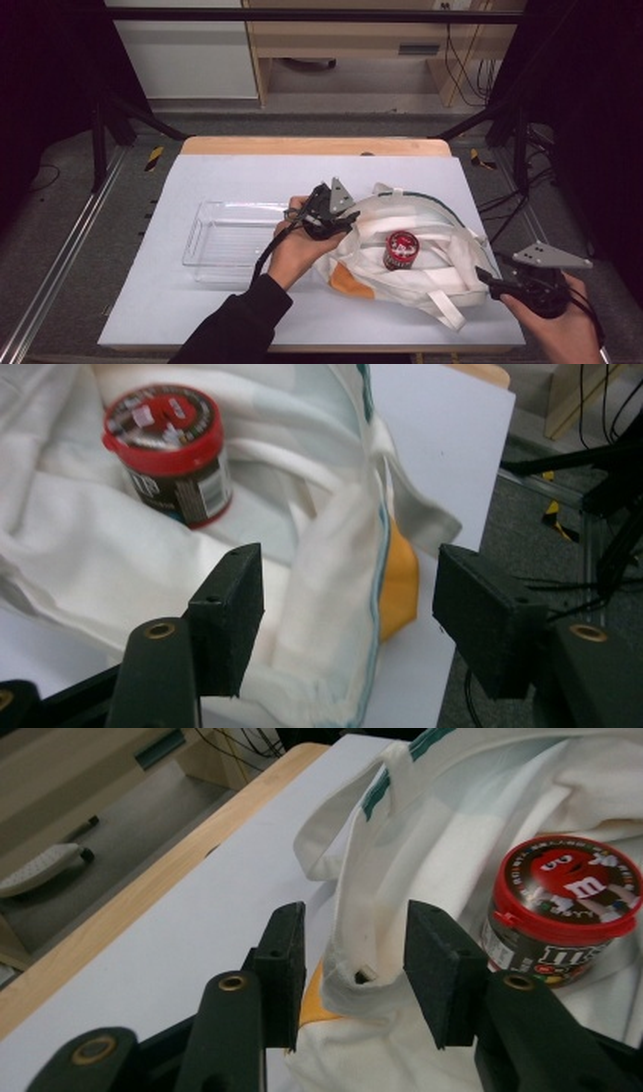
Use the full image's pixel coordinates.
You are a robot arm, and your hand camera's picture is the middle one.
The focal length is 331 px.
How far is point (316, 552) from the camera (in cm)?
18.3
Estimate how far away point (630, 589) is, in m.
1.038
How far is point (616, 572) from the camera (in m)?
0.999
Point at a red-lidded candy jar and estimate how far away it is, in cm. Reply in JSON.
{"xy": [170, 451], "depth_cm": 17.8}
